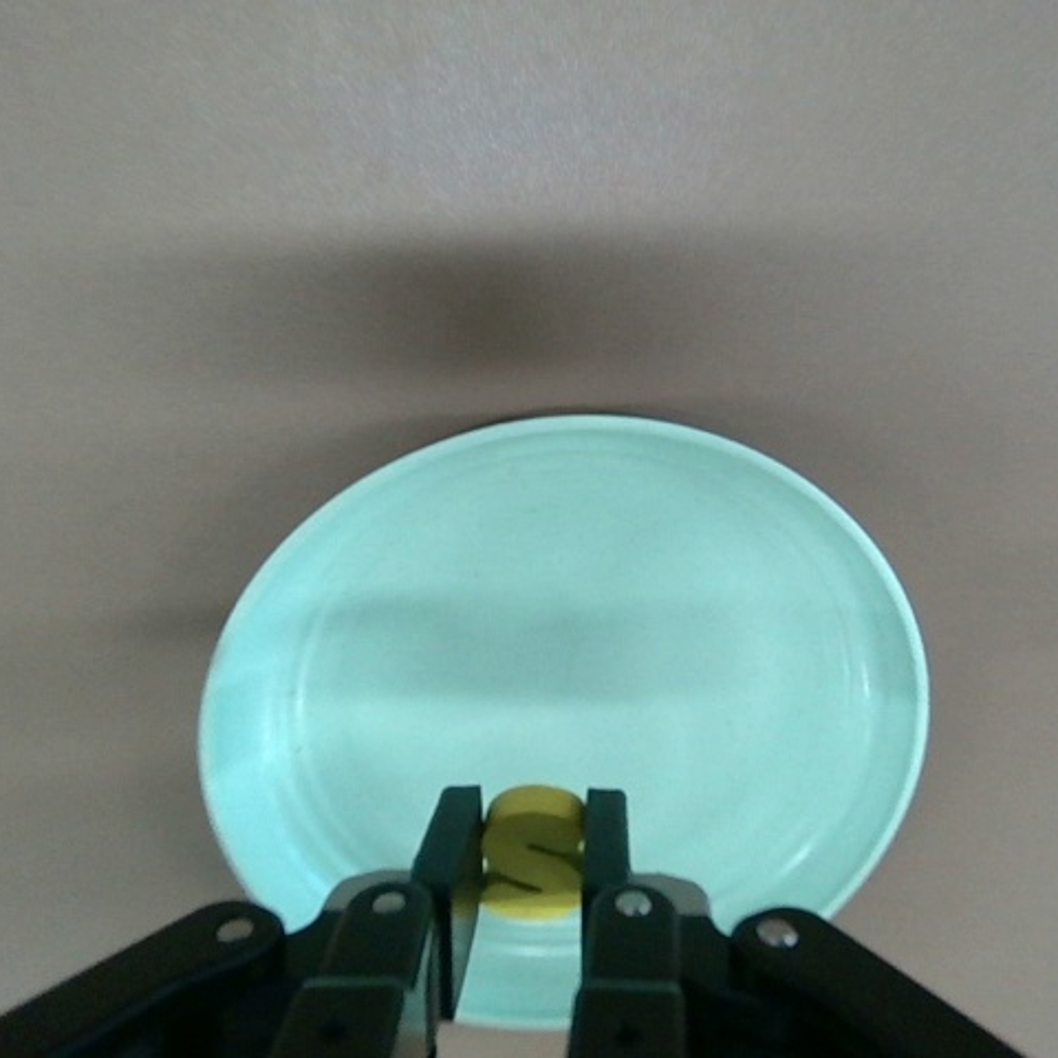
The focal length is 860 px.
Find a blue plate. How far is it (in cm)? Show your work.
Position in the image: (560, 600)
Edges: (210, 671), (924, 671)
Size in pixels = 924 - 210 = 714 px
True size ≈ 19.0 cm
Distance = focal length × true size / size in pixels = 860 × 19.0 / 714 = 22.9 cm
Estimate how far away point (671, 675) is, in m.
0.253
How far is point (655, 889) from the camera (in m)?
0.128
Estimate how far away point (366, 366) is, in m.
0.217
